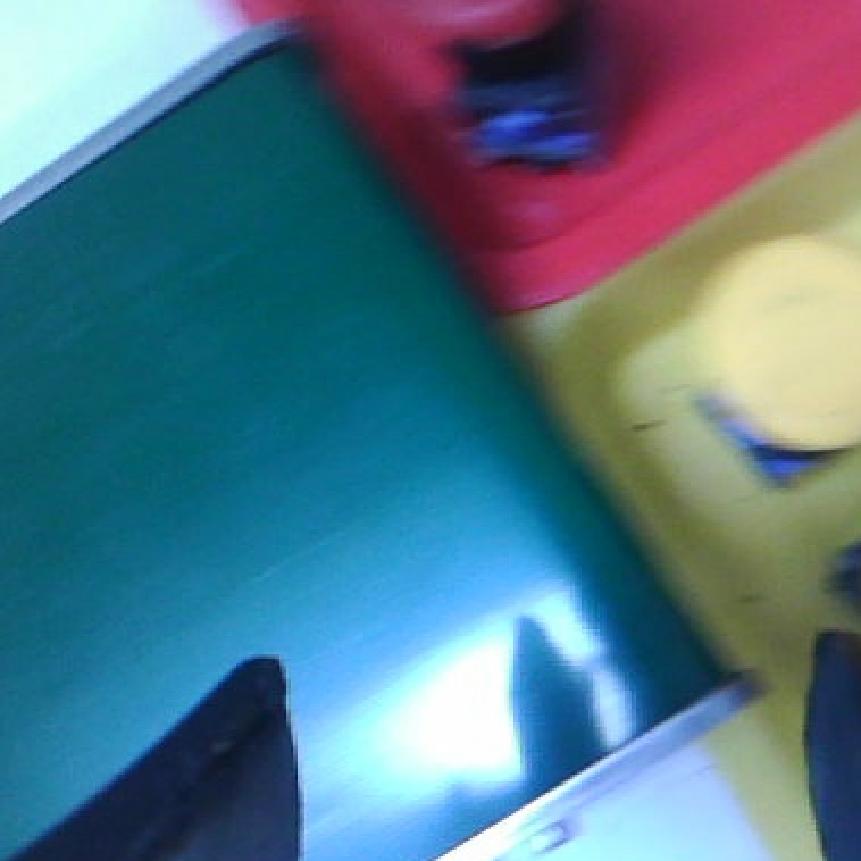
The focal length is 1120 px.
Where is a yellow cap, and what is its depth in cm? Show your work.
Location: (809, 335)
Edges: (813, 239), (813, 448)
Apparent size = 448 - 239 = 209 px
True size: about 3.7 cm
Distance from the camera = focal length * true size / apparent size = 1120 * 3.7 / 209 = 19.8 cm
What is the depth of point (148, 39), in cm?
31.2
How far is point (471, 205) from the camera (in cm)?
28.4
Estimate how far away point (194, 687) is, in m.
0.208
